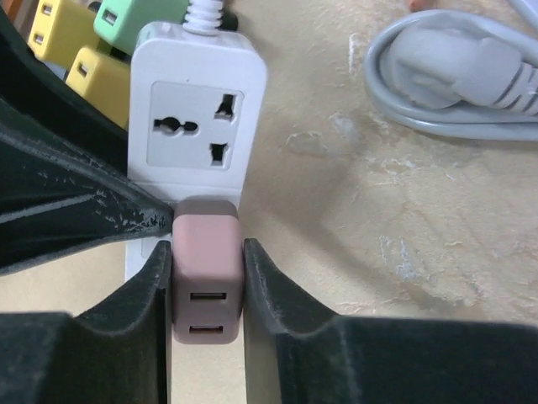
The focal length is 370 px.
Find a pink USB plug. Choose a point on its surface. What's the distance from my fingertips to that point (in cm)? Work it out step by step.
Where the fingertips would meet: at (210, 245), depth ≈ 15.0 cm
Pink USB plug: at (208, 264), depth ≈ 12.4 cm
Forward = object depth - fingertip depth = 12.4 - 15.0 = -2.6 cm
Right of the fingertips ≈ 0.0 cm
Down from the fingertips ≈ 0.4 cm
Total distance = √(forward² + right² + down²) = √((-2.6)² + 0.0² + 0.4²) = 2.6 cm
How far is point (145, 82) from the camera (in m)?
0.129
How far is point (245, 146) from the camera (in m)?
0.146
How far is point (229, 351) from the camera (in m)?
0.229
